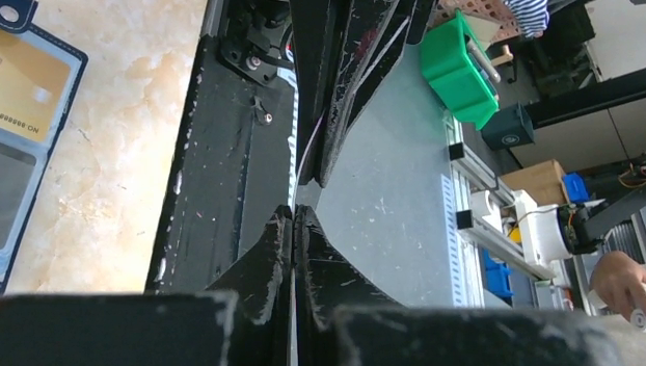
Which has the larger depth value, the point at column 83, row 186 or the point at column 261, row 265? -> The point at column 83, row 186.
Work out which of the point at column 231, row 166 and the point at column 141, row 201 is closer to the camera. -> The point at column 141, row 201.
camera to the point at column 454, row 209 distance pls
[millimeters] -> 752 millimeters.
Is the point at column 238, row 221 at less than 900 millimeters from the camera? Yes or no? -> Yes.
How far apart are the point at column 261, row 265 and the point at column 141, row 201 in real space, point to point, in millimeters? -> 232 millimeters.
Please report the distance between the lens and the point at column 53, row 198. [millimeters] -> 251 millimeters.
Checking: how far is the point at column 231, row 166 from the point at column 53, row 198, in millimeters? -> 145 millimeters.
